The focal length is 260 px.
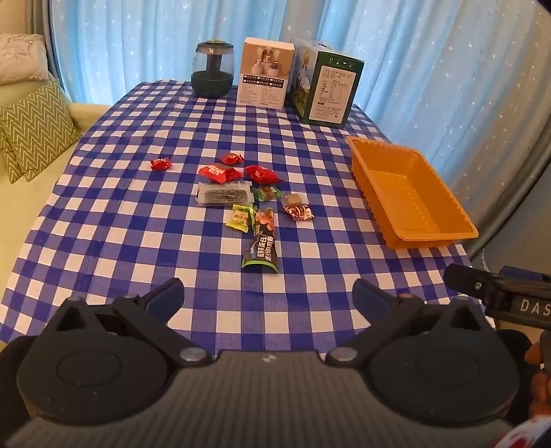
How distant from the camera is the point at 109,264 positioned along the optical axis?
291 mm

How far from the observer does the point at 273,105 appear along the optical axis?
26.51 inches

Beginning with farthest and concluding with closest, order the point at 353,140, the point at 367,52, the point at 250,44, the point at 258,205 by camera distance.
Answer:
the point at 367,52
the point at 250,44
the point at 353,140
the point at 258,205

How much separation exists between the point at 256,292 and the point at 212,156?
0.289 m

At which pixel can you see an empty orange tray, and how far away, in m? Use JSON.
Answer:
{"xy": [409, 196], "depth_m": 0.508}

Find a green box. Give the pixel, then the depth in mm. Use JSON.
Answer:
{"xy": [325, 86], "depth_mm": 562}

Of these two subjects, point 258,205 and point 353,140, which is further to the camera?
point 353,140

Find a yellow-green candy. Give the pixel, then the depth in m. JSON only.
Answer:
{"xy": [240, 216], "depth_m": 0.374}

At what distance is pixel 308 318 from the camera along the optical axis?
29.4cm

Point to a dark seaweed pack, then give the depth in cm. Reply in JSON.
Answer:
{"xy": [223, 194], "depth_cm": 38.6}

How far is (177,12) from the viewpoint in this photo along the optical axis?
0.719m

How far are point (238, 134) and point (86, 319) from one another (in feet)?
1.741

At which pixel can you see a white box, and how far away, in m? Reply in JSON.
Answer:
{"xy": [266, 78], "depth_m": 0.616}

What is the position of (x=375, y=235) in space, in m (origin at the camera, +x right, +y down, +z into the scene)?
(0.180, 0.029, 0.408)

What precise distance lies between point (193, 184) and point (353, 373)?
409mm

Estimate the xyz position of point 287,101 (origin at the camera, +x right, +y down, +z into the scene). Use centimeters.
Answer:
(5.7, -35.9, 73.8)

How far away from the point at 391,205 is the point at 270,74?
45.0 cm

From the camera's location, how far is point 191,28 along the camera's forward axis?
76.3cm

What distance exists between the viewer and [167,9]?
704 millimetres

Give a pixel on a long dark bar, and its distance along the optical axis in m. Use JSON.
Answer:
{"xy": [261, 241], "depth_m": 0.339}

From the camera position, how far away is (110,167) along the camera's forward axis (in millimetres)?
414

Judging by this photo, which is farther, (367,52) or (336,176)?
(367,52)

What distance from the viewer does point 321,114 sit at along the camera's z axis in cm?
62.2
